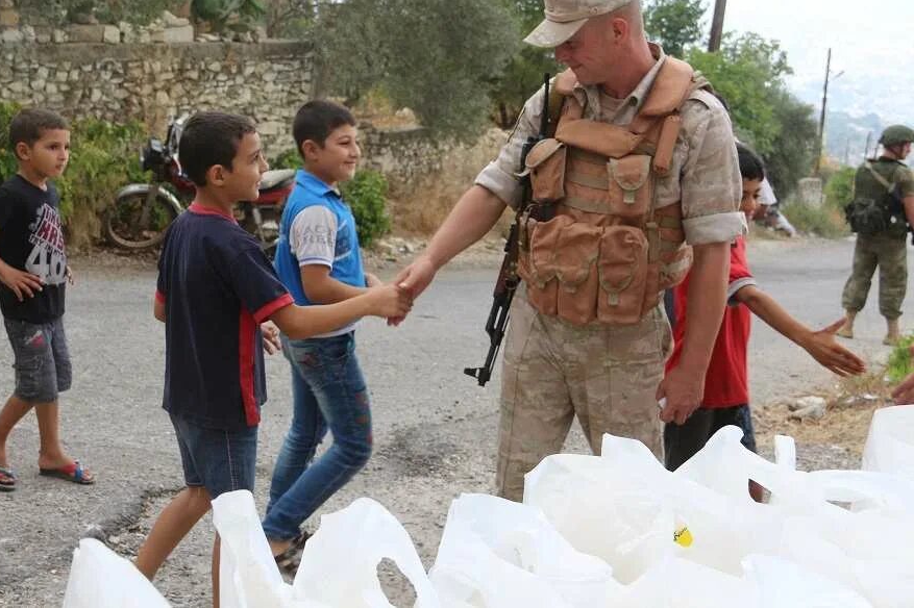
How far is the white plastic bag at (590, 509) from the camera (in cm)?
197.9
